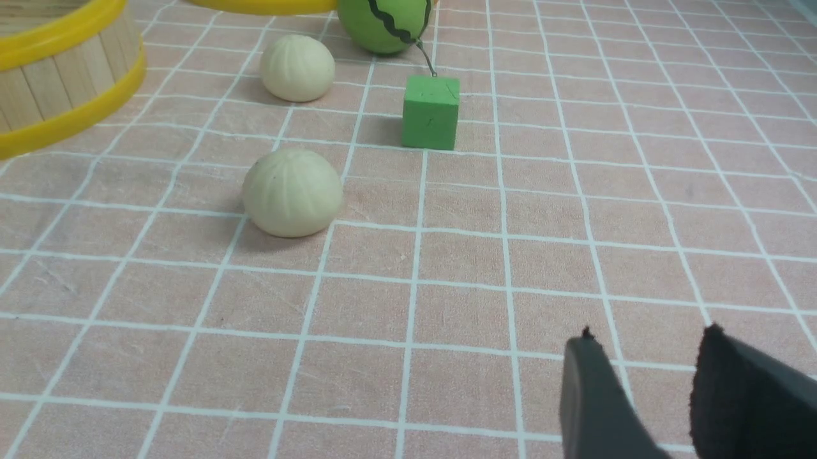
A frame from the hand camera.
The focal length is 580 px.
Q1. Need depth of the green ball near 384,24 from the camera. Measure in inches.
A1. 17.8

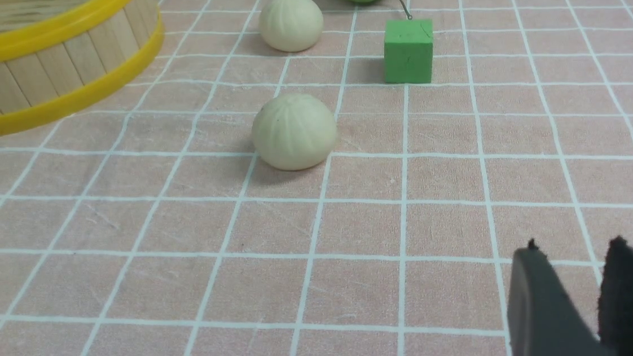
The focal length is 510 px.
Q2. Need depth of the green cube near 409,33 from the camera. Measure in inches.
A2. 15.2

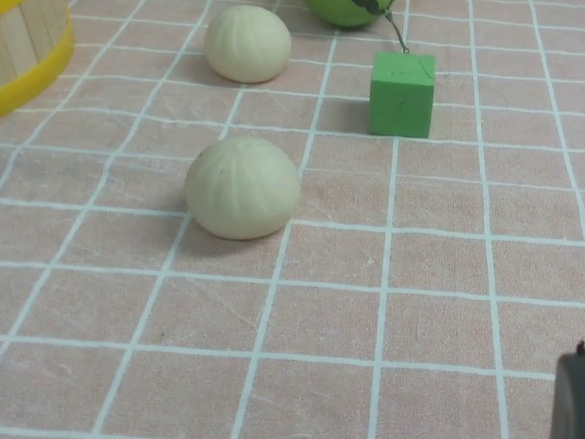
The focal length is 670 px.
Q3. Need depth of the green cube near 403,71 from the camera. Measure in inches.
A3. 15.1

